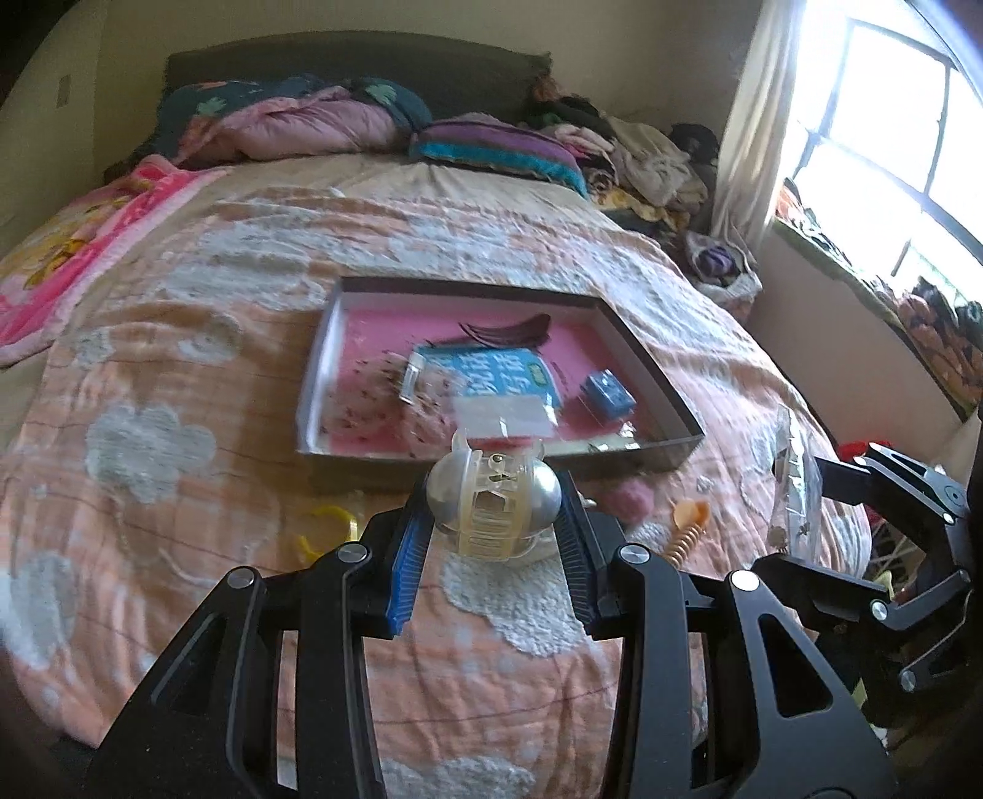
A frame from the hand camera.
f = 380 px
To reach the blue printed card, the open shallow box located at [651, 381] would have to move horizontally in the image, toward the left.
toward the open shallow box located at [651, 381], the camera-relative depth direction for the pink fuzzy pom: farther
Seen from the camera, the offset of the open shallow box located at [651, 381] from the small blue cube located at [607, 393] is 5.8 centimeters right, 1.1 centimeters up and 3.6 centimeters forward.
The vertical direction in the picture that takes the blue printed card to the pink fuzzy pom is down.
